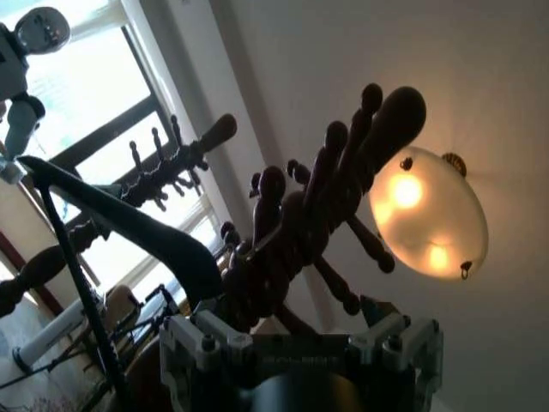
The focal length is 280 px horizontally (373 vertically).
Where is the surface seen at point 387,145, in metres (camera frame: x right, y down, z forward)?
(0.205, -0.092, 0.518)

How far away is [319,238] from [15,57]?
170.3 cm

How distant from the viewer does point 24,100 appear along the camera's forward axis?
1362mm

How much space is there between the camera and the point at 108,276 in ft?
13.259

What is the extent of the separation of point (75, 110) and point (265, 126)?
8.775 feet

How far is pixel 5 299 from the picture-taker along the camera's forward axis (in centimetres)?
92.6

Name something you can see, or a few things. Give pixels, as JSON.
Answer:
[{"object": "dark wooden coat stand", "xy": [291, 232]}]

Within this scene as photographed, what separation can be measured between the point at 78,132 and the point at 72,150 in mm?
197

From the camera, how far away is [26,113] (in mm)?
1388

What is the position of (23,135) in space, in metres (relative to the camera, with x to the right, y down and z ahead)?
(-1.312, -0.295, 1.430)

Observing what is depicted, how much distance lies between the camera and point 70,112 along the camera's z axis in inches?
140.38

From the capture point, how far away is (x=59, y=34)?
1.356 meters

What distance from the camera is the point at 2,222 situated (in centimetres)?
306.3

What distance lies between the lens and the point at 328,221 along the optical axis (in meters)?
0.443
